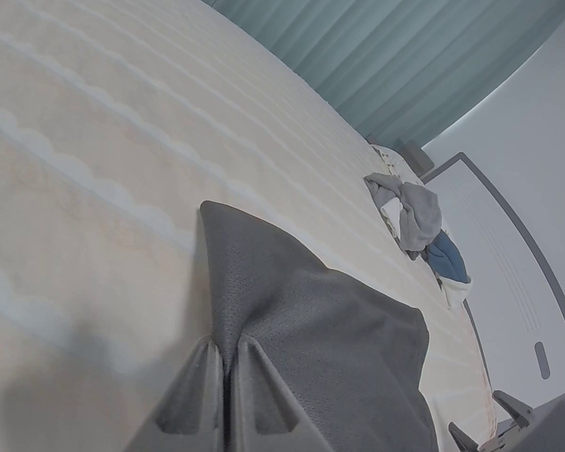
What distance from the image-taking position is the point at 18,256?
63 mm

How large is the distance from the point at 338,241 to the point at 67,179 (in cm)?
28.1

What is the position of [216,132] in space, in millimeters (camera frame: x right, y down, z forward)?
(-64, -94, 229)

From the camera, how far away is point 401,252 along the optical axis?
537 millimetres

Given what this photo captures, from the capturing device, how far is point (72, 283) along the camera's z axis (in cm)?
7.8

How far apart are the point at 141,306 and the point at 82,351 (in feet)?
0.112

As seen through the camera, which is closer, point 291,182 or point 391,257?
point 291,182

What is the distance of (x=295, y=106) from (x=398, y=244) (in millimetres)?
402

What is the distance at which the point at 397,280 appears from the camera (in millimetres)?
416

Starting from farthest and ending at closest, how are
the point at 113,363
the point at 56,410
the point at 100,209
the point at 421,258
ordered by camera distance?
the point at 421,258 → the point at 100,209 → the point at 113,363 → the point at 56,410

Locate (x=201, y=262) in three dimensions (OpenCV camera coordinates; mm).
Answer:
(-48, 22, 139)

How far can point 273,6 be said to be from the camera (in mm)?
1057

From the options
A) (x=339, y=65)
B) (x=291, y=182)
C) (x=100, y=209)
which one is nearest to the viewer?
(x=100, y=209)

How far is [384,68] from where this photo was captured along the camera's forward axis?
4.373 ft

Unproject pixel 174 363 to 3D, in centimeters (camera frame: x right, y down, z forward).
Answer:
(-4.7, 6.5, 9.7)

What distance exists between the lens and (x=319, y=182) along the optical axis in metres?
0.365

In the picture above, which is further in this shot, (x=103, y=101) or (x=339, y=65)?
(x=339, y=65)

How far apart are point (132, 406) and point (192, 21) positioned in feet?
2.238

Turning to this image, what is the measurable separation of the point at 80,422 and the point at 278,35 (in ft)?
5.293

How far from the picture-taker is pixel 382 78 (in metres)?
1.384

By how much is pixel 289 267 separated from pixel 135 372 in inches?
4.18

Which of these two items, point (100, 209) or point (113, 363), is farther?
point (100, 209)

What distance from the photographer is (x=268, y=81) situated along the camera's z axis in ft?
1.726
